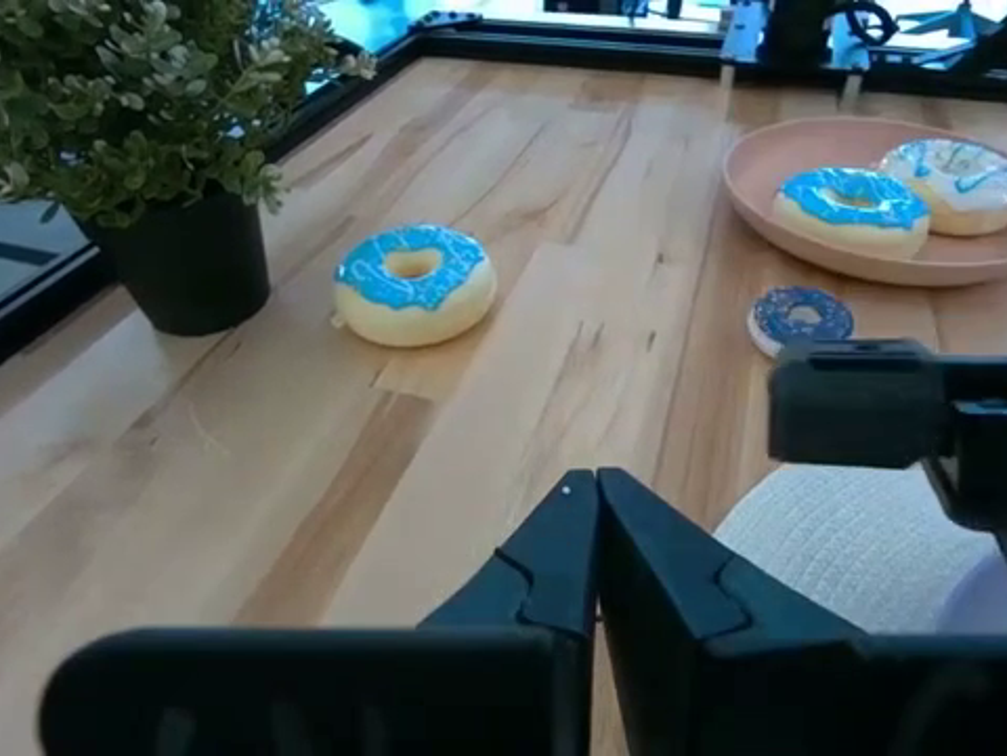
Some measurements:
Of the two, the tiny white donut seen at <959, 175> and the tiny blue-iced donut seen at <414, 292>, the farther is the tiny white donut.
